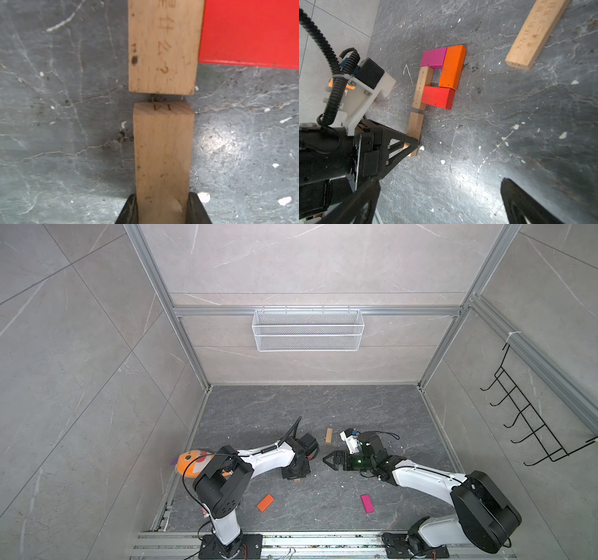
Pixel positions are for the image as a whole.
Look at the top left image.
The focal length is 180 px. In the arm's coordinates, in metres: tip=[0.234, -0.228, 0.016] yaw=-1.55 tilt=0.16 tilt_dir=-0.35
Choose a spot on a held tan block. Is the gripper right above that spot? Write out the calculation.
Held tan block: pixel (163, 159)
Spot straight below the gripper: (163, 206)
Gap right in the picture ≈ 0.000 m
Gap up in the picture ≈ 0.034 m
Picture right, in the arm's axes = (cos(yaw), sin(yaw)) = (cos(-1.55), sin(-1.55)) = (0.021, -1.000)
Picture up, in the arm's axes = (-sin(yaw), cos(yaw)) = (1.000, 0.021)
Move = gap right · picture right + gap up · picture up = 0.000 · (0.021, -1.000) + 0.034 · (1.000, 0.021) = (0.034, 0.001) m
Target = tip + move = (0.234, -0.228) + (0.034, 0.001) = (0.268, -0.227) m
Distance to move = √(0.034² + 0.001²) = 0.034 m
Lined up (within 0.02 m)? 0.034 ≥ 0.02, so no
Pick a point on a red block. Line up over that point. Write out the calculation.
Red block: pixel (287, 17)
Spot straight below the gripper: (163, 206)
Gap right in the picture ≈ 0.041 m
Gap up in the picture ≈ 0.085 m
Picture right, in the arm's axes = (cos(yaw), sin(yaw)) = (cos(-1.55), sin(-1.55)) = (0.021, -1.000)
Picture up, in the arm's axes = (-sin(yaw), cos(yaw)) = (1.000, 0.021)
Move = gap right · picture right + gap up · picture up = 0.041 · (0.021, -1.000) + 0.085 · (1.000, 0.021) = (0.086, -0.039) m
Target = tip + move = (0.234, -0.228) + (0.086, -0.039) = (0.320, -0.267) m
Distance to move = √(0.086² + (-0.039)²) = 0.094 m
Already lined up (within 0.02 m)? 0.094 ≥ 0.02, so no
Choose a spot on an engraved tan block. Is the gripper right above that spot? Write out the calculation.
Engraved tan block: pixel (164, 25)
Spot straight below the gripper: (163, 206)
Gap right in the picture ≈ 0.000 m
Gap up in the picture ≈ 0.083 m
Picture right, in the arm's axes = (cos(yaw), sin(yaw)) = (cos(-1.55), sin(-1.55)) = (0.021, -1.000)
Picture up, in the arm's axes = (-sin(yaw), cos(yaw)) = (1.000, 0.021)
Move = gap right · picture right + gap up · picture up = 0.000 · (0.021, -1.000) + 0.083 · (1.000, 0.021) = (0.083, 0.002) m
Target = tip + move = (0.234, -0.228) + (0.083, 0.002) = (0.317, -0.226) m
Distance to move = √(0.083² + 0.002²) = 0.083 m
Lined up (within 0.02 m)? 0.083 ≥ 0.02, so no
